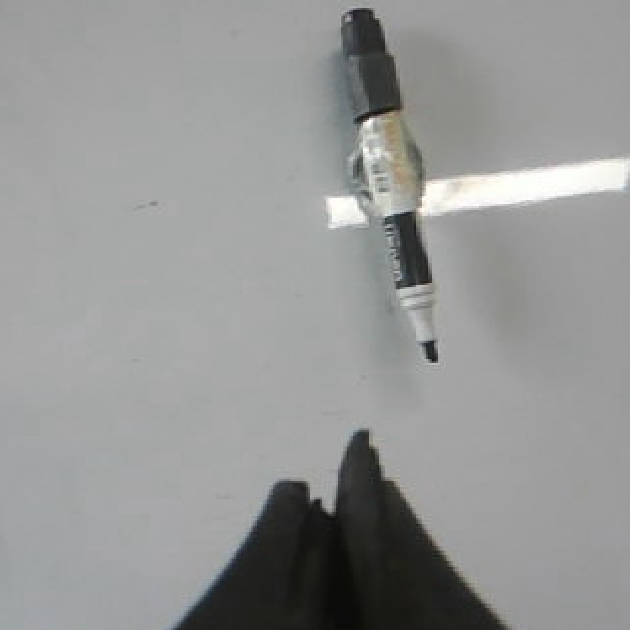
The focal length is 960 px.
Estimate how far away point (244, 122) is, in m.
0.383
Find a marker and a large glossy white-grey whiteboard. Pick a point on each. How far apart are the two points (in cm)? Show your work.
Marker: at (387, 171), depth ≈ 36.3 cm
Large glossy white-grey whiteboard: at (38, 305), depth ≈ 38.2 cm
Offset across the image ≈ 14.6 cm
Depth offset = 38.2 - 36.3 = 1.9 cm
Total distance = sqrt(offset across the image^2 + depth offset^2) = sqrt(14.6^2 + 1.9^2) = 14.7 cm
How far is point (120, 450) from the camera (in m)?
0.387
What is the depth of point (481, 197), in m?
0.390
